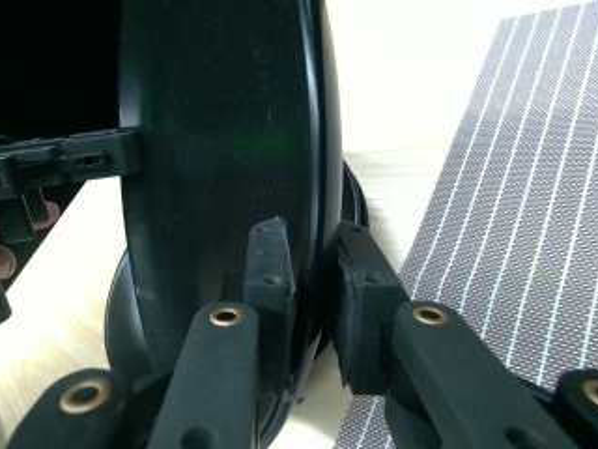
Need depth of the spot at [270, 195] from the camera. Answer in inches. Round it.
6
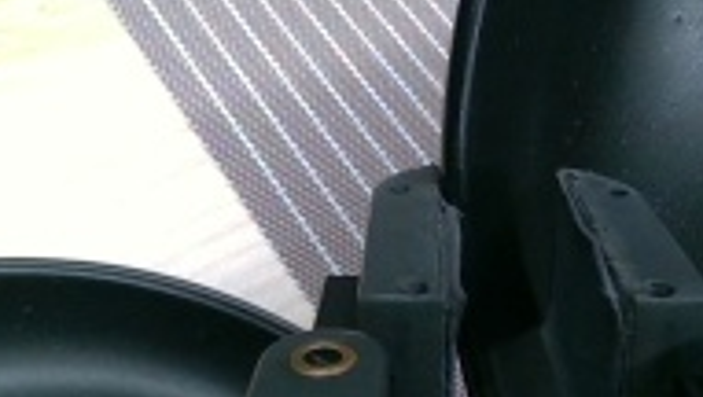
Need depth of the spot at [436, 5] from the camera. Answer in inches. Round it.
12
